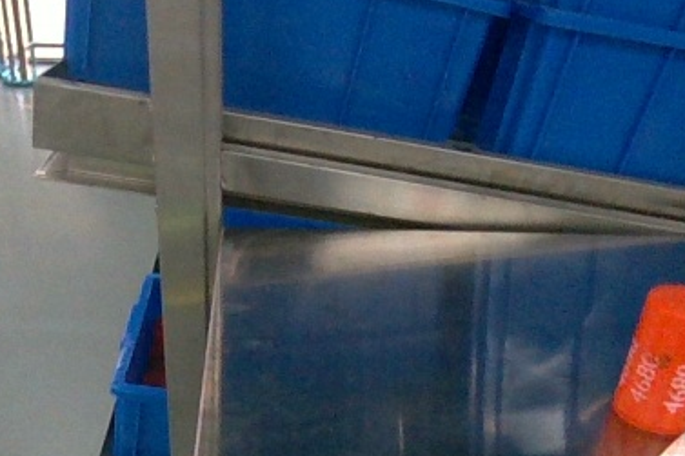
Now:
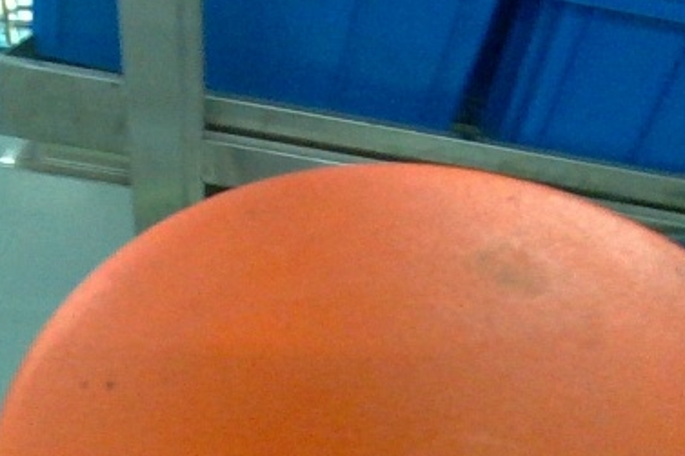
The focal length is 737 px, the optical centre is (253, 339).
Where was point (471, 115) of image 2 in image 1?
[466, 129]
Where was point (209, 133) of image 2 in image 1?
[227, 145]
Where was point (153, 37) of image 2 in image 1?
[178, 57]
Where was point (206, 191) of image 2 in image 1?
[223, 197]
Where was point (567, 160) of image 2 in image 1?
[556, 171]
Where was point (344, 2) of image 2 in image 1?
[349, 29]
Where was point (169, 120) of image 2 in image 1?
[191, 133]
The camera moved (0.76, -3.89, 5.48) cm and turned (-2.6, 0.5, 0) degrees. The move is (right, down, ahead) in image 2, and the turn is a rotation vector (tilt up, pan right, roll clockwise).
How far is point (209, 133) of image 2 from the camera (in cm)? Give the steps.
In image 1: (227, 145)
Lens distortion: small
With the camera's turn undone = (227, 145) rotated by (2.6, -0.5, 0) degrees = (220, 109)
Shift in y = 109 − 133 = -24 px
Pixels from centre = 109 − 339 = -230 px
Depth = (focal length × move down − pixels from centre × move ahead) ÷ shift = (737 × (-3.89) − (-230) × 5.48) ÷ (-24) = (-2866.93 − (-1260.4)) ÷ (-24) = -1606.53 ÷ (-24) = 66.9 cm
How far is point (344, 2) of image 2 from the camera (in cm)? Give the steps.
In image 1: (349, 29)
Lens distortion: small
With the camera's turn undone = (349, 29) rotated by (2.6, -0.5, 0) degrees = (344, -11)
Shift in y = -11 − 2 = -13 px
Pixels from centre = -11 − 339 = -350 px
Depth = (focal length × move down − pixels from centre × move ahead) ÷ shift = (737 × (-3.89) − (-350) × 5.48) ÷ (-13) = (-2866.93 − (-1918)) ÷ (-13) = -948.93 ÷ (-13) = 73.0 cm
